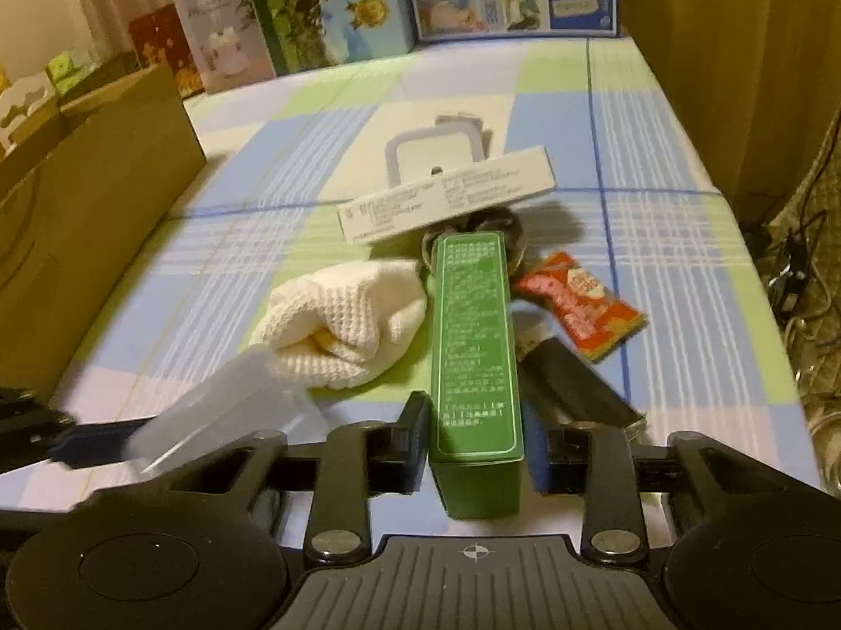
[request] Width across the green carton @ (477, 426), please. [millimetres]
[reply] About 27mm across.
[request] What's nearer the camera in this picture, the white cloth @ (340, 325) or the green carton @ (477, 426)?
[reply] The green carton is nearer.
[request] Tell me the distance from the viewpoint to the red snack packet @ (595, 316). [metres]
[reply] About 0.241m from the camera.
